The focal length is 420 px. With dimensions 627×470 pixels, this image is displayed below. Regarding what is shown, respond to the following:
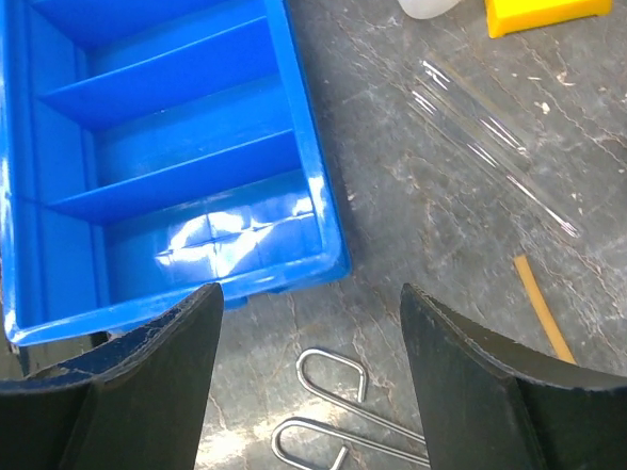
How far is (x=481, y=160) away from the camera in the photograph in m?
0.285

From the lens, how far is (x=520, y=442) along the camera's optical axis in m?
0.063

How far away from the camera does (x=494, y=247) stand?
0.271 metres

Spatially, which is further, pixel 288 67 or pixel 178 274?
pixel 178 274

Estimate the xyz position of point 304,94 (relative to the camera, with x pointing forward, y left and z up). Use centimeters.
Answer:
(22.6, 0.5, 7.6)

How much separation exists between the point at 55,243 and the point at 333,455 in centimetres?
23.0

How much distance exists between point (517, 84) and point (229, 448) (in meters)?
0.320

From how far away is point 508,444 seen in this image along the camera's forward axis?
0.068m

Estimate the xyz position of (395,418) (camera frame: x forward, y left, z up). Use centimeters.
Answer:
(26.2, -5.2, -11.7)

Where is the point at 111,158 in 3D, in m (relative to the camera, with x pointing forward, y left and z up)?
(0.341, 0.165, 0.063)

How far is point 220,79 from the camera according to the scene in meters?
0.317

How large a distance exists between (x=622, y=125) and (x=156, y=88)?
1.065 feet

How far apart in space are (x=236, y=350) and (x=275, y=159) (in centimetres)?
13.6

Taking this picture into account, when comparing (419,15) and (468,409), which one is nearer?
(468,409)

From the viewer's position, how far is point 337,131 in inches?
12.23

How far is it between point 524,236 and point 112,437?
0.265 m

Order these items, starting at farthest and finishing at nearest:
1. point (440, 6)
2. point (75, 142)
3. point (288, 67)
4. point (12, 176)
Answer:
1. point (75, 142)
2. point (440, 6)
3. point (12, 176)
4. point (288, 67)

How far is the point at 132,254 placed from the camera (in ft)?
1.050

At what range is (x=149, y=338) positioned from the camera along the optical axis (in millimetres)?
96

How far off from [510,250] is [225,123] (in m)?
0.227

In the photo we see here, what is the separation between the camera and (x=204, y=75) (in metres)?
0.309

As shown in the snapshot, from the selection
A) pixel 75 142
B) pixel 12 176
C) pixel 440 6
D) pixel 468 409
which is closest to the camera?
pixel 468 409

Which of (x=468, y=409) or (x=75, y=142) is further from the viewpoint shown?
(x=75, y=142)
